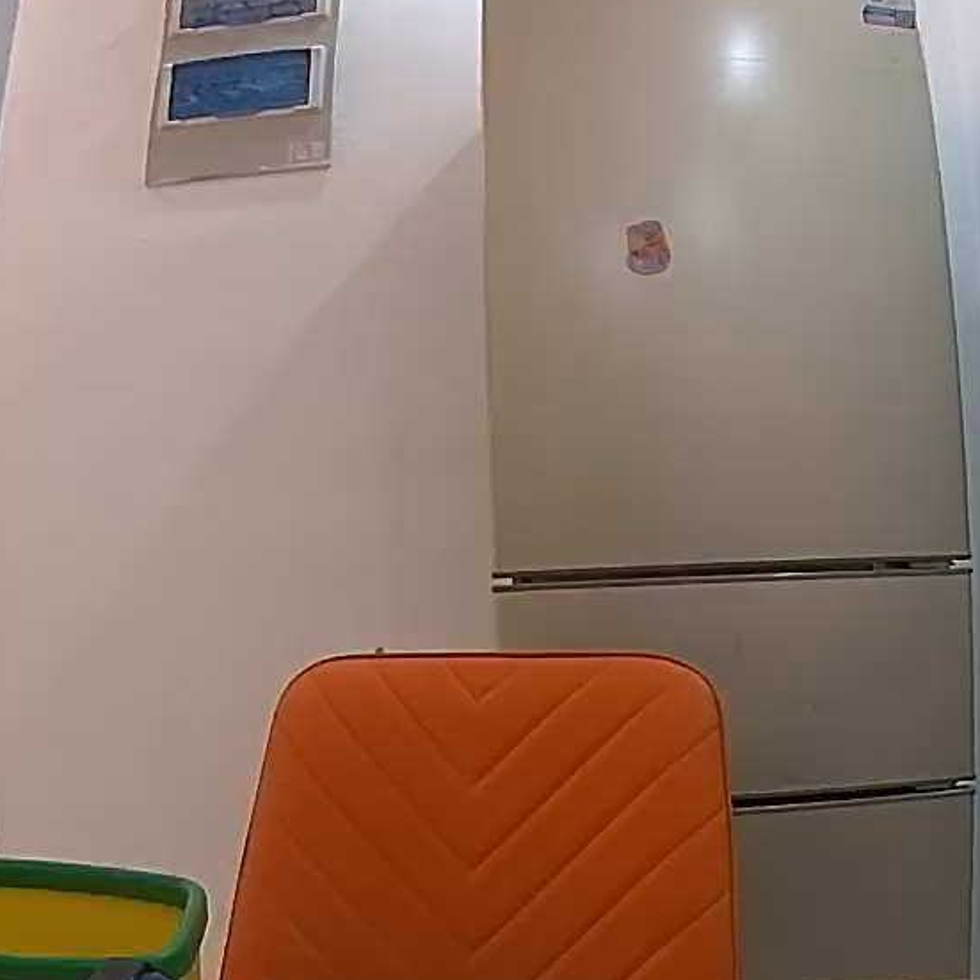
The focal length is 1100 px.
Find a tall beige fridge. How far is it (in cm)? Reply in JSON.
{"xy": [719, 273], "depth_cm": 110.9}
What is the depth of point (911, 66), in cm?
111.1
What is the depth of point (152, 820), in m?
1.604
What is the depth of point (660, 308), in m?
1.108
